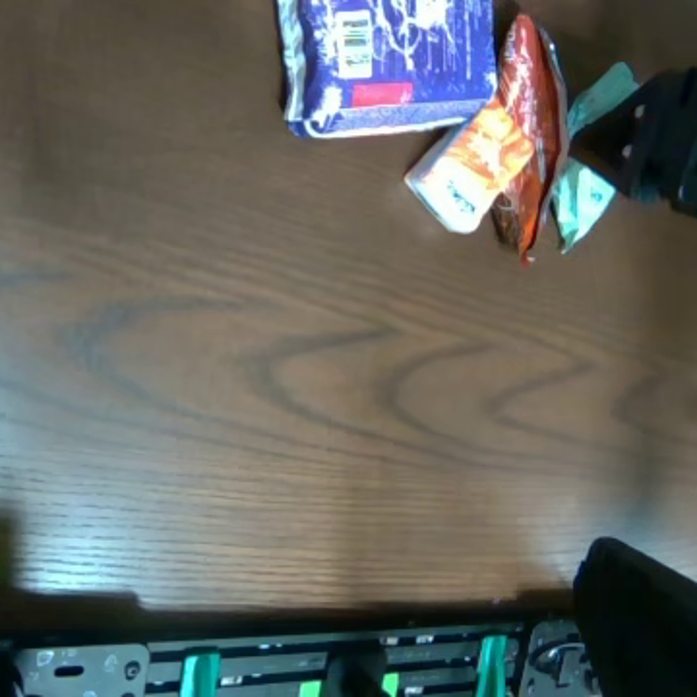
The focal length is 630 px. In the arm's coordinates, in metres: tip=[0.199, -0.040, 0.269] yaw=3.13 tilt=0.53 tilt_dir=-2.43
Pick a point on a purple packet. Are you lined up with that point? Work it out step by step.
Purple packet: pixel (392, 64)
Where the gripper would land: (69, 357)
Gap right in the picture ≈ 0.169 m
Gap up in the picture ≈ 0.163 m
Picture right, in the arm's axes = (cos(yaw), sin(yaw)) = (cos(3.13), sin(3.13)) = (-1.000, 0.012)
Picture up, in the arm's axes = (-sin(yaw), cos(yaw)) = (-0.012, -1.000)
Move = gap right · picture right + gap up · picture up = 0.169 · (-1.000, 0.012) + 0.163 · (-0.012, -1.000) = (-0.171, -0.161) m
Target = tip + move = (0.199, -0.040) + (-0.171, -0.161) = (0.028, -0.201) m
Distance to move = √((-0.171)² + (-0.161)²) = 0.235 m
Lined up (within 0.02 m)? 0.235 ≥ 0.02, so no
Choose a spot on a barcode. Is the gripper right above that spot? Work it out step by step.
Barcode: pixel (353, 47)
Where the gripper would land: (69, 357)
Gap right in the picture ≈ 0.145 m
Gap up in the picture ≈ 0.169 m
Picture right, in the arm's axes = (cos(yaw), sin(yaw)) = (cos(3.13), sin(3.13)) = (-1.000, 0.012)
Picture up, in the arm's axes = (-sin(yaw), cos(yaw)) = (-0.012, -1.000)
Move = gap right · picture right + gap up · picture up = 0.145 · (-1.000, 0.012) + 0.169 · (-0.012, -1.000) = (-0.147, -0.167) m
Target = tip + move = (0.199, -0.040) + (-0.147, -0.167) = (0.052, -0.207) m
Distance to move = √((-0.147)² + (-0.167)²) = 0.222 m
Lined up (within 0.02 m)? 0.222 ≥ 0.02, so no
